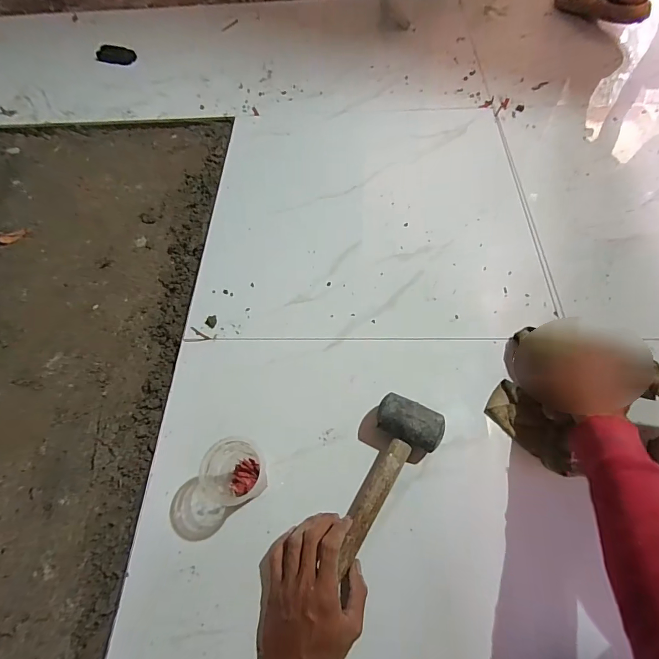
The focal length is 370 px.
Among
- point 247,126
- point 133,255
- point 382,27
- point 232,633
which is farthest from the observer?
point 382,27

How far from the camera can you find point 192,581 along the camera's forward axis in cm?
44.5

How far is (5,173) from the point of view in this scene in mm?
859

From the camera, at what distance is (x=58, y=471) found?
1.770ft

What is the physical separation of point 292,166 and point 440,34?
643mm

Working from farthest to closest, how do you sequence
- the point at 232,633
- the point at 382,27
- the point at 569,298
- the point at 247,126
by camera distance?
1. the point at 382,27
2. the point at 247,126
3. the point at 569,298
4. the point at 232,633

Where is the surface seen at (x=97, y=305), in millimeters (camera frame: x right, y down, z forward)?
(-419, -44, 677)

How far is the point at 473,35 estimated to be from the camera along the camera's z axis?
1.024 m

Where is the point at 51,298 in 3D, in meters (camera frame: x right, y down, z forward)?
(-0.512, -0.057, 0.691)

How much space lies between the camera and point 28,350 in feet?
2.090

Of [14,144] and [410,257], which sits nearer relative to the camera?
[410,257]

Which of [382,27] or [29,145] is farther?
[382,27]

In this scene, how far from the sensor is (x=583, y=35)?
0.997 meters

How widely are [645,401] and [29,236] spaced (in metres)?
1.112

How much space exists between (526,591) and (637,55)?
1395 mm

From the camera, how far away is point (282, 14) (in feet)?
3.827

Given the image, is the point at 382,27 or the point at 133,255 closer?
the point at 133,255

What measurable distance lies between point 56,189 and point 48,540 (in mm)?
711

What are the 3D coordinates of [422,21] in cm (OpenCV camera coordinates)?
(26.5, -87.8, 106.8)

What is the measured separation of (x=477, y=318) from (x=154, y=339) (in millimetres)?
541

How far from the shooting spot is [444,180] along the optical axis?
30.20 inches

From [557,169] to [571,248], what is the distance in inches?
8.59

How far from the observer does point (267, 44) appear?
3.498 ft
